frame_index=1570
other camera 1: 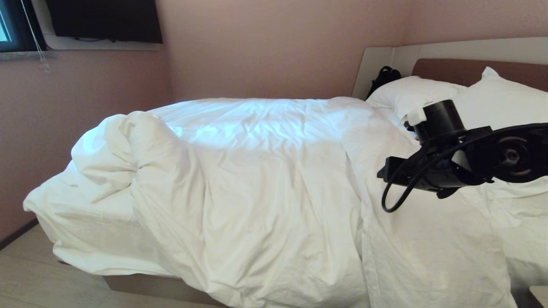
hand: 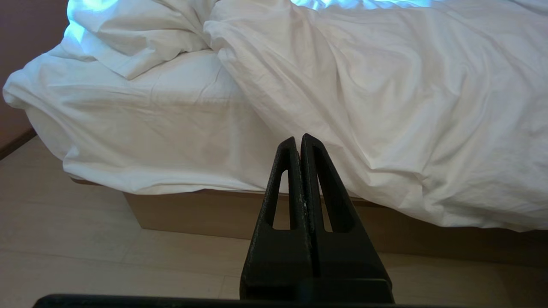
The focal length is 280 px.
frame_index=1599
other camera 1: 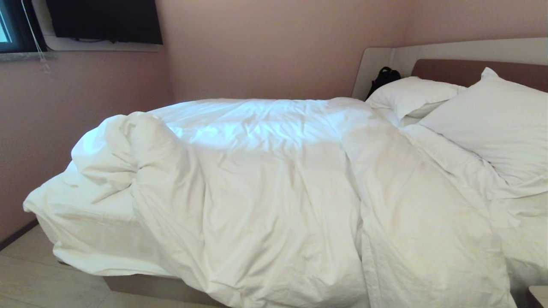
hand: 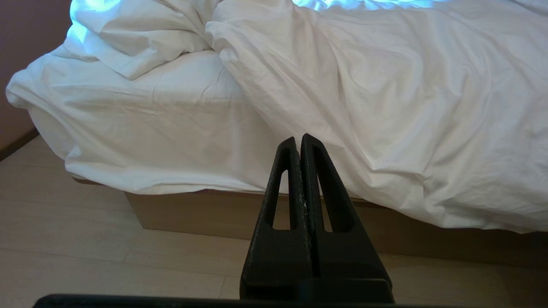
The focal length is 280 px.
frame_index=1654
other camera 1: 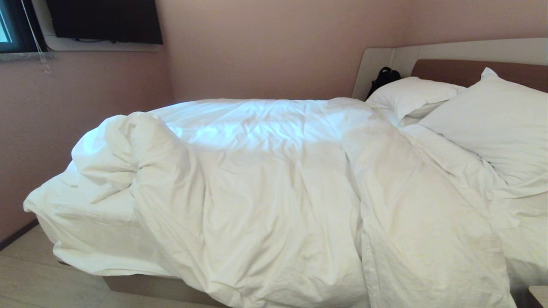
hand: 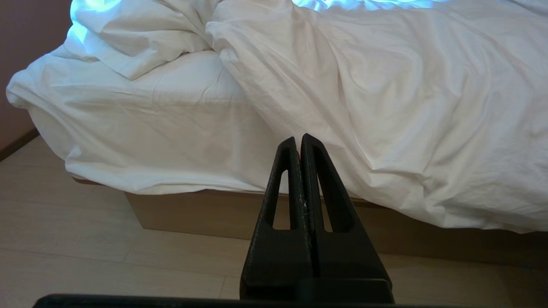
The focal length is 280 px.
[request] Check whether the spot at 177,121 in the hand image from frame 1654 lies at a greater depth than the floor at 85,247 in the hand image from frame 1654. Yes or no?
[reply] no
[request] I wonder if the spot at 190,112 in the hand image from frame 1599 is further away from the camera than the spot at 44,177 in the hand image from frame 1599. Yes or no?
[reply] no
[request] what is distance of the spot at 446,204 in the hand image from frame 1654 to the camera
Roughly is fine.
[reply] The spot at 446,204 in the hand image from frame 1654 appears at a camera distance of 45 cm.
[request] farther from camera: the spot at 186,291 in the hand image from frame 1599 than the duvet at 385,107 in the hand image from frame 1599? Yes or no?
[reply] yes
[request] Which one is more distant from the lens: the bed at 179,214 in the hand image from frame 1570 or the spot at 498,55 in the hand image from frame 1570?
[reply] Measured from the camera, the farther of the bed at 179,214 in the hand image from frame 1570 and the spot at 498,55 in the hand image from frame 1570 is the bed at 179,214 in the hand image from frame 1570.
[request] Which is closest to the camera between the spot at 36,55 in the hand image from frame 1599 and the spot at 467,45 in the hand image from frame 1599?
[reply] Looking at the spot at 36,55 in the hand image from frame 1599 and the spot at 467,45 in the hand image from frame 1599, what sits nearer the lens is the spot at 467,45 in the hand image from frame 1599.
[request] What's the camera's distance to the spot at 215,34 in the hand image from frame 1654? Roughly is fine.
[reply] Seen from the camera, the spot at 215,34 in the hand image from frame 1654 lies at a depth of 45 cm.
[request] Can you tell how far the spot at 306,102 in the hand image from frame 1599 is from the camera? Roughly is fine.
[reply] Relative to the camera, the spot at 306,102 in the hand image from frame 1599 sits at a depth of 42 cm.
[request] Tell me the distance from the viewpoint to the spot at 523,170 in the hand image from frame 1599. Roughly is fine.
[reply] The camera is separated from the spot at 523,170 in the hand image from frame 1599 by 41 cm.
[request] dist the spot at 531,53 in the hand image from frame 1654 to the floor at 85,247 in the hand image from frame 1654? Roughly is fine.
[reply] The direct distance between the spot at 531,53 in the hand image from frame 1654 and the floor at 85,247 in the hand image from frame 1654 works out to 125 cm.
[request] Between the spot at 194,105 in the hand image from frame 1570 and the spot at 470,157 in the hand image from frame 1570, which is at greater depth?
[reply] Depth comparison of the spot at 194,105 in the hand image from frame 1570 and the spot at 470,157 in the hand image from frame 1570: the farther is the spot at 194,105 in the hand image from frame 1570.
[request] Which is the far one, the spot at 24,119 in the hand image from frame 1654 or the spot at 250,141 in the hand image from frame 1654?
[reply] Measured from the camera, the farther of the spot at 24,119 in the hand image from frame 1654 and the spot at 250,141 in the hand image from frame 1654 is the spot at 24,119 in the hand image from frame 1654.
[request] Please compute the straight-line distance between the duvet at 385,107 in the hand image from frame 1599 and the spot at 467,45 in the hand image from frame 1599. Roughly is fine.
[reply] The Euclidean distance from the duvet at 385,107 in the hand image from frame 1599 to the spot at 467,45 in the hand image from frame 1599 measures 22 cm.
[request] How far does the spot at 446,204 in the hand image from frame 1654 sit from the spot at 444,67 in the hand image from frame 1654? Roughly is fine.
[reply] The real-world distance between the spot at 444,67 in the hand image from frame 1654 and the spot at 446,204 in the hand image from frame 1654 is approximately 24 cm.
